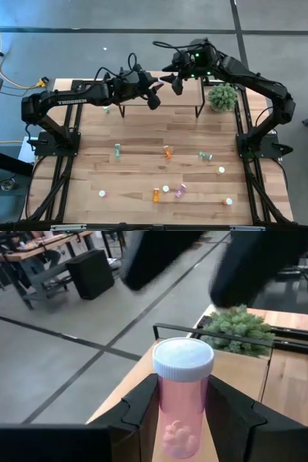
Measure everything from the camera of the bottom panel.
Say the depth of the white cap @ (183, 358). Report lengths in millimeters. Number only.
92
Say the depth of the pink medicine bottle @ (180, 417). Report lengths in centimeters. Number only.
9.9
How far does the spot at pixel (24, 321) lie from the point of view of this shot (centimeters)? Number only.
306.5
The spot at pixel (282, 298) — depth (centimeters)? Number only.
199.1
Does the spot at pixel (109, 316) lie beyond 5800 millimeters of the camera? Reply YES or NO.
NO
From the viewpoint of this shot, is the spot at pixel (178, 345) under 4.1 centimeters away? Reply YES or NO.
NO
